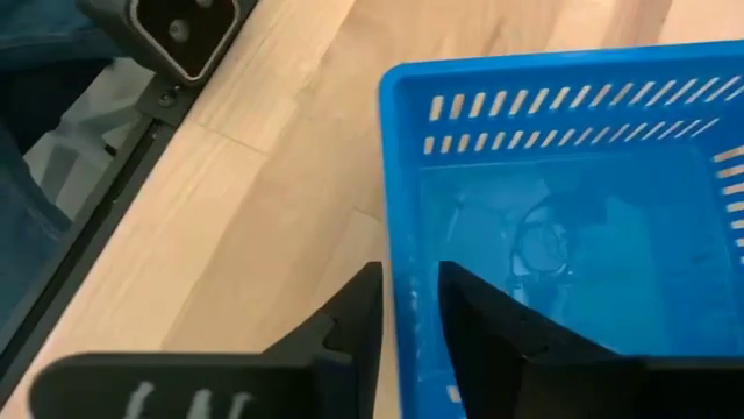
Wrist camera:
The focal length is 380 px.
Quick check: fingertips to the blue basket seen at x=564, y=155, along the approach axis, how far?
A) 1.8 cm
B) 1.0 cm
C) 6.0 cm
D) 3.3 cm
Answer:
C
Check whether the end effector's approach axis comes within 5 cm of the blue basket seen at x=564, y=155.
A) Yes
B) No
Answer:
B
